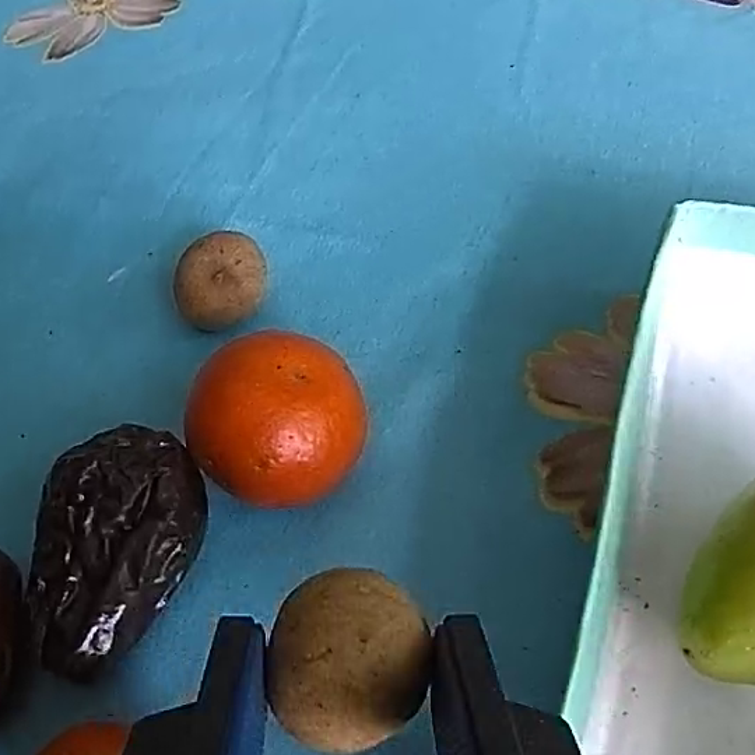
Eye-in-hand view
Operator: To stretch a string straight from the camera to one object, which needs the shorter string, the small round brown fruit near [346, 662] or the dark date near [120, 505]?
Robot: The small round brown fruit
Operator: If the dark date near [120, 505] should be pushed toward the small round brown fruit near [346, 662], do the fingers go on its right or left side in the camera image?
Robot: Left
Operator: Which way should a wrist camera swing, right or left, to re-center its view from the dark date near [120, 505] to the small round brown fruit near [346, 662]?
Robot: Right
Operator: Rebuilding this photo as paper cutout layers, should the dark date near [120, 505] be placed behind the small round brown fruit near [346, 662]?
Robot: Yes
